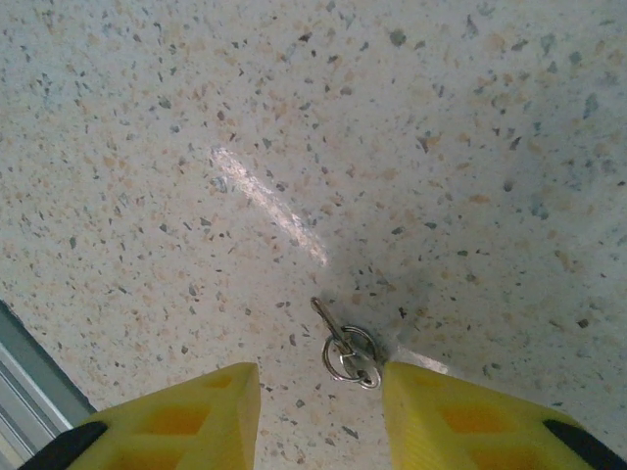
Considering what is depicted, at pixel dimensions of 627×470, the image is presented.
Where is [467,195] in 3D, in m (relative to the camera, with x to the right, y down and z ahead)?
(0.035, -0.010, 0.089)

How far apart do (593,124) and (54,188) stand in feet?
0.56

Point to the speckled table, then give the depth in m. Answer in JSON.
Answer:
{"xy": [441, 148], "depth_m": 0.088}

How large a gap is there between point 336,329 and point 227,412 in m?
0.05

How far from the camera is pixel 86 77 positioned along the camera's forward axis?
126mm

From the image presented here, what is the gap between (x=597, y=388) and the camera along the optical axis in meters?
0.09

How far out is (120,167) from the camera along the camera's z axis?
129mm

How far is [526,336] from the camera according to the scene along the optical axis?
0.299 ft

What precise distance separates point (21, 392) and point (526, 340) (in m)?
0.23

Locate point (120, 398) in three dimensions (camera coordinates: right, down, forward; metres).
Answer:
(-0.082, 0.067, 0.160)

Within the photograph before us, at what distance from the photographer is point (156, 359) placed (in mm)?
146

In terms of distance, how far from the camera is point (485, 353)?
96mm

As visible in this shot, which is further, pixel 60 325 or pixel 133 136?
pixel 60 325

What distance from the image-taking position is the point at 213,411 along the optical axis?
6.8 centimetres

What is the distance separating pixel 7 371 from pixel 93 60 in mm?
168

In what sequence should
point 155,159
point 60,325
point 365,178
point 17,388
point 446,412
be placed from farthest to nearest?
point 17,388
point 60,325
point 155,159
point 365,178
point 446,412

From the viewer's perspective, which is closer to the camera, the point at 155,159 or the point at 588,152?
the point at 588,152

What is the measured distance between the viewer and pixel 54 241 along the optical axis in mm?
153
